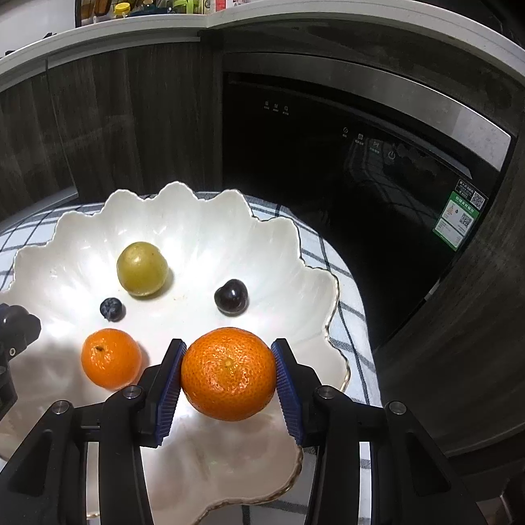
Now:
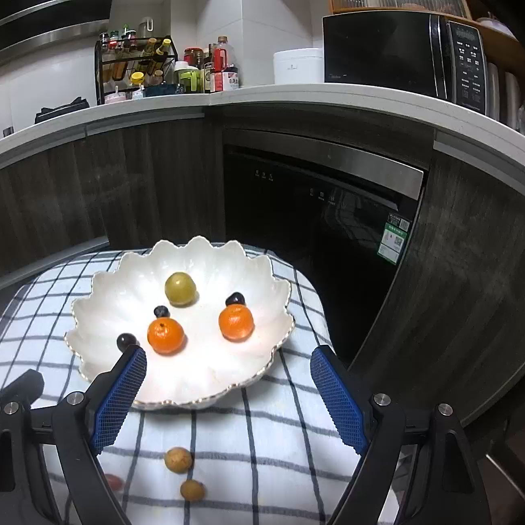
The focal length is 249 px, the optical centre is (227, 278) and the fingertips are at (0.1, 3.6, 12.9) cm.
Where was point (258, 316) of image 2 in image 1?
[269, 327]
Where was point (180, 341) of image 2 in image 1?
[135, 370]
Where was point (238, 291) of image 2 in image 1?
[237, 277]
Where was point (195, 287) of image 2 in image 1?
[167, 266]
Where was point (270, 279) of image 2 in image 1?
[295, 262]
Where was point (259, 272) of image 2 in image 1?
[276, 248]
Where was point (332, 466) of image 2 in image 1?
out of view
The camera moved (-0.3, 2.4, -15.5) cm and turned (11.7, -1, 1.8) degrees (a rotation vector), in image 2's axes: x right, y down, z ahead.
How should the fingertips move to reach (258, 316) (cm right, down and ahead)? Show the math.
Match in image 1: (269, 327)
Lens distortion: small
Without the rotation = (269, 327) rotated by (-11.7, 1, -1.8) degrees = (279, 382)
Parallax in y = 382 - 316 = 66 px
Pixels from centre = 382 - 278 = 104 px
Depth = (focal length × move down - pixels from centre × move ahead) / parallax = (249 × 2.4 - 104 × (-15.5)) / 66 = (597.6 - (-1612)) / 66 = 2209.6 / 66 = 33.5 cm
Right of the camera = (x - centre x) × depth / focal length = (258 - 227) × 33.5 / 249 = 4.2 cm
Down from the camera = (y - centre y) × depth / focal length = (316 - 278) × 33.5 / 249 = 5.1 cm
Offset = (right, down, depth) - fingertips = (4.2, 5.1, 33.5) - (0.1, 3.6, 12.9) = (4.1, 1.5, 20.6) cm
Would closing now pinch that exact spot? no
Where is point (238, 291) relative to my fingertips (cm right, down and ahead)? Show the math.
Match in image 1: (237, 277)
Lens distortion: small
Without the rotation = (237, 277) rotated by (-11.7, 1, -1.8) degrees = (242, 328)
Parallax in y = 328 - 291 = 37 px
Pixels from centre = 328 - 278 = 50 px
Depth = (focal length × move down - pixels from centre × move ahead) / parallax = (249 × 2.4 - 50 × (-15.5)) / 37 = (597.6 - (-775)) / 37 = 1372.6 / 37 = 37.1 cm
Right of the camera = (x - centre x) × depth / focal length = (238 - 227) × 37.1 / 249 = 1.6 cm
Down from the camera = (y - centre y) × depth / focal length = (291 - 278) × 37.1 / 249 = 1.9 cm
Offset = (right, down, depth) - fingertips = (1.6, 1.9, 37.1) - (0.1, 3.6, 12.9) = (1.5, -1.7, 24.2) cm
Would closing now pinch that exact spot? no
